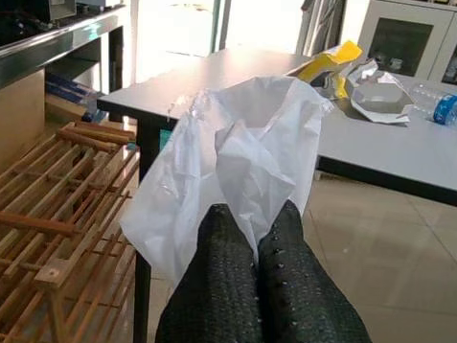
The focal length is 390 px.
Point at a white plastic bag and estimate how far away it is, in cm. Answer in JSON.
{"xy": [241, 151], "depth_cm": 8.9}
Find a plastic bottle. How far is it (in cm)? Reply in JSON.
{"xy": [447, 109], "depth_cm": 60.9}
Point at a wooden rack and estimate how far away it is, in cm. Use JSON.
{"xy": [39, 247], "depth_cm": 64.2}
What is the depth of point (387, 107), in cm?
59.0
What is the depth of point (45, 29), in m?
0.903
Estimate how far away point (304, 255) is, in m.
0.070
